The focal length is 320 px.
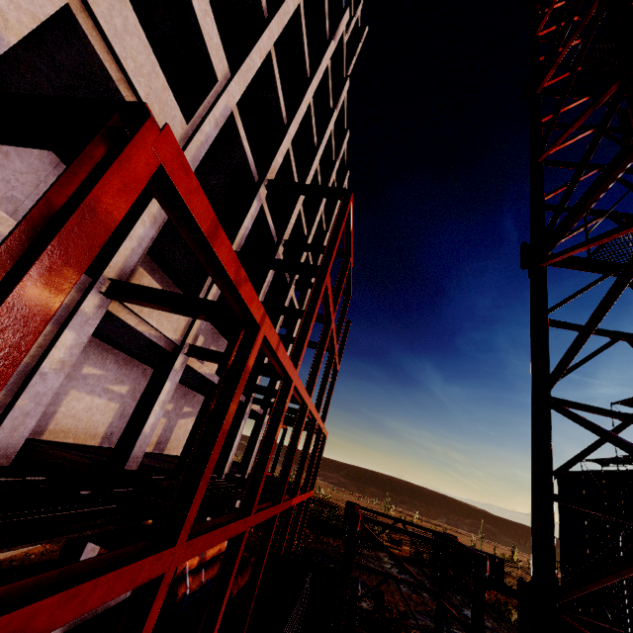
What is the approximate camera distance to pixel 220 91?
32.4ft

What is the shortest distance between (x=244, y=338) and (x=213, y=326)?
1489cm

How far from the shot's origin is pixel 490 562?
5844 mm

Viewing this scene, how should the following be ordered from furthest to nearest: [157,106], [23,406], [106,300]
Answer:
[157,106] > [106,300] > [23,406]

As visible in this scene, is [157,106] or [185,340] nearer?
[157,106]

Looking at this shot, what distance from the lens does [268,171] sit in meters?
14.0

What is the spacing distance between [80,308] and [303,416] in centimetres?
910

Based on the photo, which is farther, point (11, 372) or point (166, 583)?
point (166, 583)

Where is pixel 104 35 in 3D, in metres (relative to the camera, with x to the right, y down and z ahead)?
(-4.16, -5.52, 6.21)

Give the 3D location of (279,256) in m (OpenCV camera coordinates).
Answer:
(-2.04, -3.29, 17.41)

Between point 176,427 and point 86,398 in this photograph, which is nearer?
point 86,398

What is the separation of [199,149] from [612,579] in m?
11.4

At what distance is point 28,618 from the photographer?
8.45 feet

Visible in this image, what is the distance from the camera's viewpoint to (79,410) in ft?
39.4

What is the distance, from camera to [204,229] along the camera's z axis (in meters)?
3.80

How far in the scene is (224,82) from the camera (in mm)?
9977

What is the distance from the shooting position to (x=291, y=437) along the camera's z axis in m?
13.0

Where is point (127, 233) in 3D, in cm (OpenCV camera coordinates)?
(-449, -196, 750)

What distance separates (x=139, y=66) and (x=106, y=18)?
0.95m

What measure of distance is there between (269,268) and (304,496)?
44.2 ft

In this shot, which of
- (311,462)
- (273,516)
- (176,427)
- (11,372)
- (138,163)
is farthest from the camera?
(311,462)

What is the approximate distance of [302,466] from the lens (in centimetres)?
1611

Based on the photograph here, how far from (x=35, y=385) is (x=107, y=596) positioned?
4.45 meters
